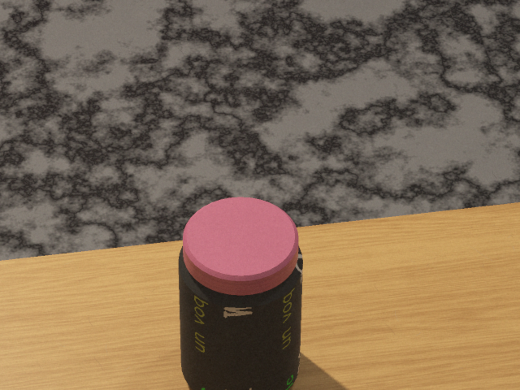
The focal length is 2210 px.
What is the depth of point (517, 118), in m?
2.29
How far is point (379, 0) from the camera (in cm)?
242.1
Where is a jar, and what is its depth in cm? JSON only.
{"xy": [240, 296], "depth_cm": 116.4}
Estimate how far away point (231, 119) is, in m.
2.29
